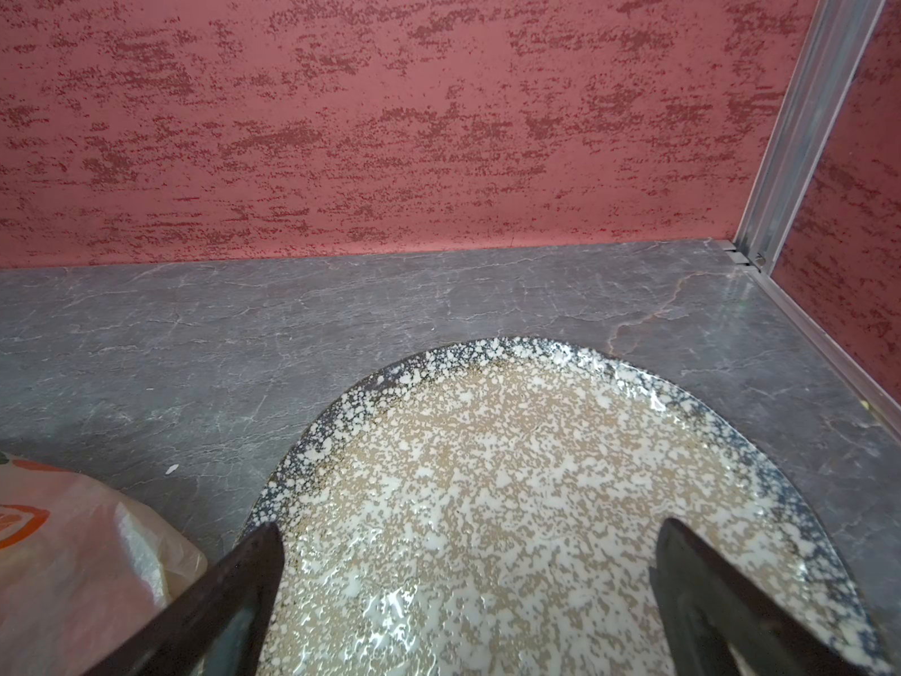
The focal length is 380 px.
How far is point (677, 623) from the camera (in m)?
0.084
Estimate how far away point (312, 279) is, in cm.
42.8
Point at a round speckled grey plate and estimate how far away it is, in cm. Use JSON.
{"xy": [504, 449], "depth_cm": 23.1}
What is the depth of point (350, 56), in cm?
37.5
